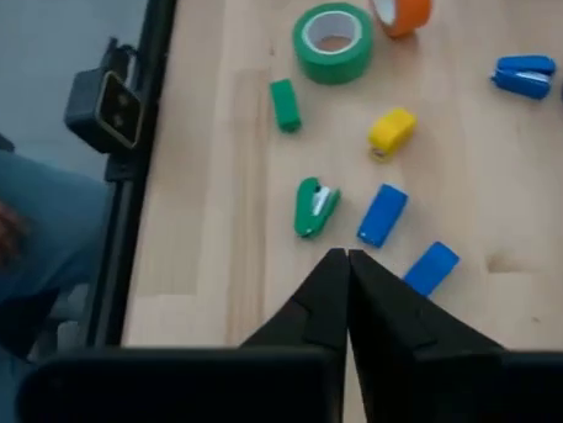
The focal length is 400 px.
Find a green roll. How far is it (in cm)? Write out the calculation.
Position in the image: (334, 20)
Opposite edges: (328, 4), (339, 83)
Size in the image = sqrt((339 - 328)^2 + (83 - 4)^2) = 80 px
Actual size ≈ 6.4 cm
Depth = focal length * actual size / size in the image = 400 * 6.4 / 80 = 32.0 cm
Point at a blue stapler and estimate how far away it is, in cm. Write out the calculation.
Position in the image: (524, 72)
Opposite edges: (497, 64), (549, 80)
Size in the image = sqrt((549 - 497)^2 + (80 - 64)^2) = 54 px
Actual size ≈ 3.6 cm
Depth = focal length * actual size / size in the image = 400 * 3.6 / 54 = 26.7 cm
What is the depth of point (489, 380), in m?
0.036
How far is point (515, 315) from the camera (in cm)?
23.5
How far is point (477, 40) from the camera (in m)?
0.310
